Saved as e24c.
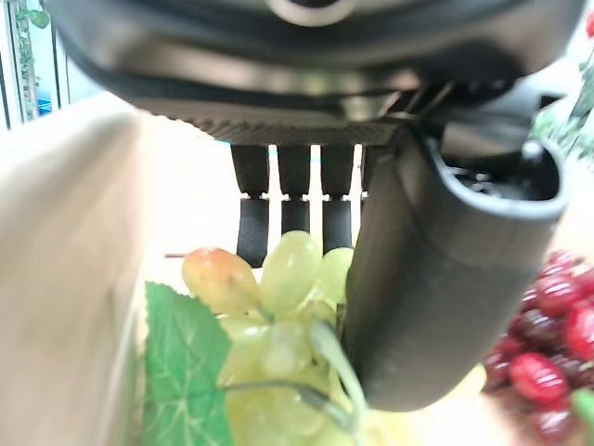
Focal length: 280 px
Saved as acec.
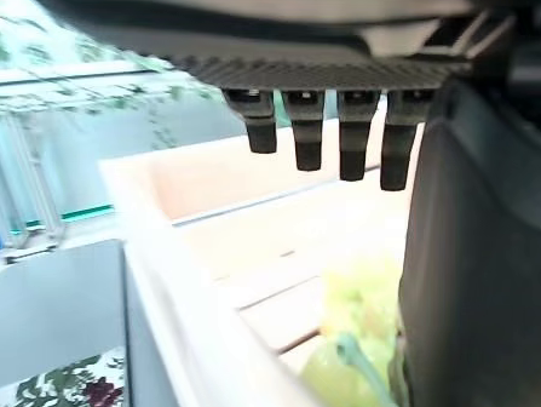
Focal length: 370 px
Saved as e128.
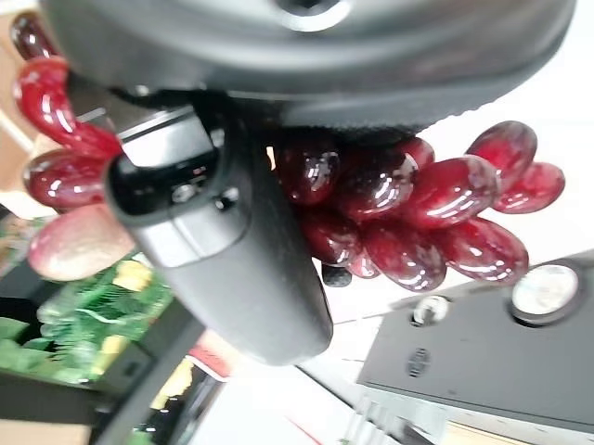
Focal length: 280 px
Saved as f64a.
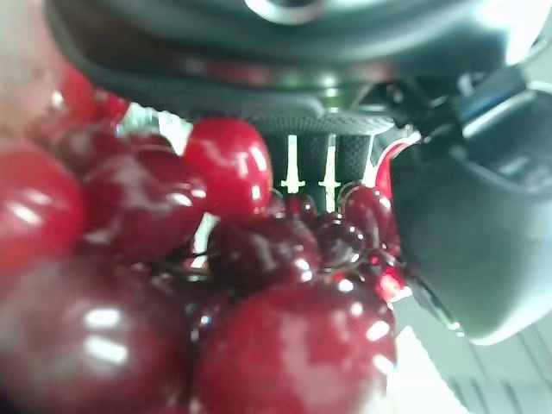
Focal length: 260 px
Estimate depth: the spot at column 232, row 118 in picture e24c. 6.2 centimeters.
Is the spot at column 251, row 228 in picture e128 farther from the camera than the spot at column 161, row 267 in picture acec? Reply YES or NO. NO.
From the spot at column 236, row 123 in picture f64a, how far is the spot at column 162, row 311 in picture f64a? 5.5 centimeters.
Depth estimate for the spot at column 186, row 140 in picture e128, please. 5.7 centimeters.
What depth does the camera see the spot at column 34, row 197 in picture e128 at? 10.1 centimeters.
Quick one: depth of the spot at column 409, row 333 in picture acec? 7.6 centimeters.
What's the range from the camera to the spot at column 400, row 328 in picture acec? 8.6 centimeters.
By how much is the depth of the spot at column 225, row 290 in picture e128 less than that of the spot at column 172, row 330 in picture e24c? 4.1 centimeters.
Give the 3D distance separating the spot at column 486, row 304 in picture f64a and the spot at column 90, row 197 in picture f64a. 10.7 centimeters.
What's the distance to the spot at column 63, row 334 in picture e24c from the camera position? 10.8 centimeters.
